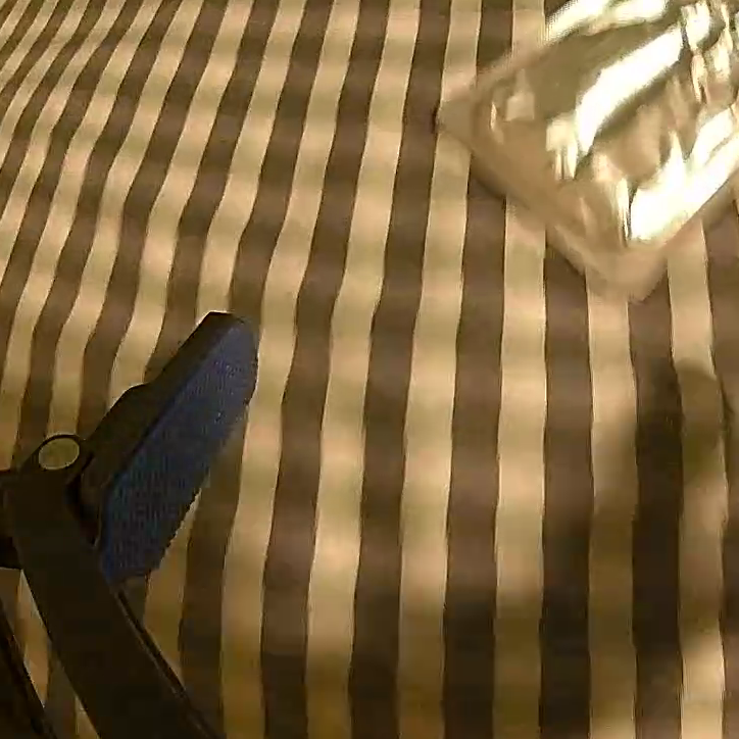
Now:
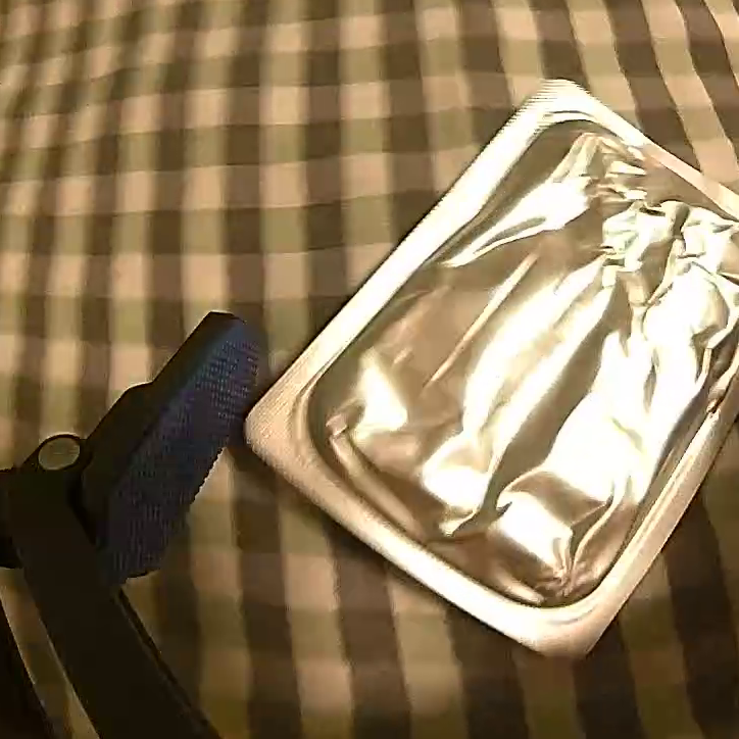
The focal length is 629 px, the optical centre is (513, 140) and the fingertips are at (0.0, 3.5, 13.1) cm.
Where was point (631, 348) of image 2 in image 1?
[689, 83]
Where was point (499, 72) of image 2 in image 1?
out of view
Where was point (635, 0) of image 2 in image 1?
out of view
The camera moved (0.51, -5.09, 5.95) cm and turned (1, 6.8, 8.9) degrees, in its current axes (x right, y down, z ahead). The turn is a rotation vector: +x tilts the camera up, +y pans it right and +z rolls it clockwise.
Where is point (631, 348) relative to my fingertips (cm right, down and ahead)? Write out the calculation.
Match in image 1: (689, 83)
Lens distortion: small
With the camera's turn undone = (689, 83) rotated by (-1, -6.8, -8.9) degrees = (601, 75)
Parallax in y = 75 - 348 = -273 px
Pixels from centre = 75 - 140 = -65 px
Depth = (focal length * move down - pixels from centre * move ahead) / parallax = (629 * (-5.09) - (-65) * 5.95) / (-273) = (-3201.61 - (-386.75)) / (-273) = -2814.86 / (-273) = 10.3 cm
Right of the camera: about 2.0 cm
Down from the camera: about 3.6 cm
Offset = (right, down, depth) - fingertips = (2.0, 3.6, 10.3) - (0.0, 3.5, 13.1) = (2.0, 0.1, -2.8) cm
Would closing now pinch that exact spot? maybe
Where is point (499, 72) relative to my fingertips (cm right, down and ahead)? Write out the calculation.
Match in image 1: out of view, so can't triangulate
Depth by eye: about 13.8 cm
Right of the camera = (x - centre x) * depth / focal length = (499 - 513) * 13.8 / 629 = -0.3 cm
Down from the camera = (y - centre y) * depth / focal length = (72 - 140) * 13.8 / 629 = -1.5 cm
Offset = (right, down, depth) - fingertips = (-0.3, -1.5, 13.8) - (0.0, 3.5, 13.1) = (-0.3, -5.0, 0.7) cm
Would closing now pinch that exact spot? no
